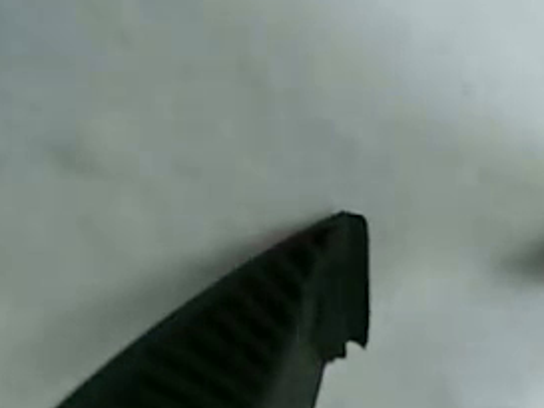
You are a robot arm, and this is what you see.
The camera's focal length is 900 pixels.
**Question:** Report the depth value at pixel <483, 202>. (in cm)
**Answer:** 12.2 centimetres from the camera.

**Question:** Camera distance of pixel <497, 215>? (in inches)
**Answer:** 4.8 inches, roughly.

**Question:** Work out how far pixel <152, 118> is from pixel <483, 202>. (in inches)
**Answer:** Best guess: 1.8 inches.

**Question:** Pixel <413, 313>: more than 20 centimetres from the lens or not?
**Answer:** No.

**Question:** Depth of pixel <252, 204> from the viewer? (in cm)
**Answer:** Roughly 12.4 centimetres.

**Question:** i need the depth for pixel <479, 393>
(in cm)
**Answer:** Pixel <479, 393> sits about 12.9 centimetres away.

